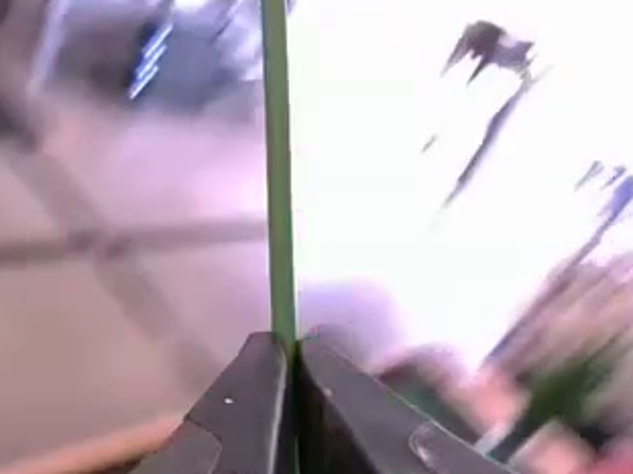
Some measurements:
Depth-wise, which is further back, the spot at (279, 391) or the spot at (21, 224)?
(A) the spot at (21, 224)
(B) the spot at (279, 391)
A
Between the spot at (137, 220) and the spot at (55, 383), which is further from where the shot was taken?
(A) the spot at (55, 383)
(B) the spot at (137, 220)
B
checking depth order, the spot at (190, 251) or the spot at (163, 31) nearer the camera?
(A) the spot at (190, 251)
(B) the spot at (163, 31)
A
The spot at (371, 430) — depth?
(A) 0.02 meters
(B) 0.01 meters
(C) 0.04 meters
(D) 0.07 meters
D
